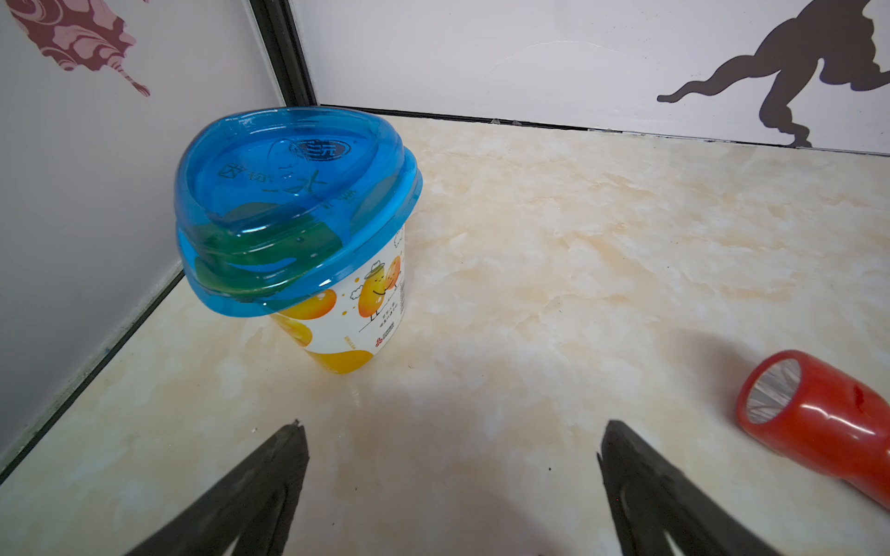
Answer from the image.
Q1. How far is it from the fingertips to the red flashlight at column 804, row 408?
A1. Approximately 16 cm

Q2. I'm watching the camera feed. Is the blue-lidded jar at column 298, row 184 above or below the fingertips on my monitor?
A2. Above

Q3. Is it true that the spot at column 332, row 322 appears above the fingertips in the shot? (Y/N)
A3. Y

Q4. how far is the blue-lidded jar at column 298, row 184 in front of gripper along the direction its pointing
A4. Approximately 5 cm

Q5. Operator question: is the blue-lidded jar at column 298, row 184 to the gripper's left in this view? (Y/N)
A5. Y

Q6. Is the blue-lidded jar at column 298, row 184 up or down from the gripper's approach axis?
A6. Up

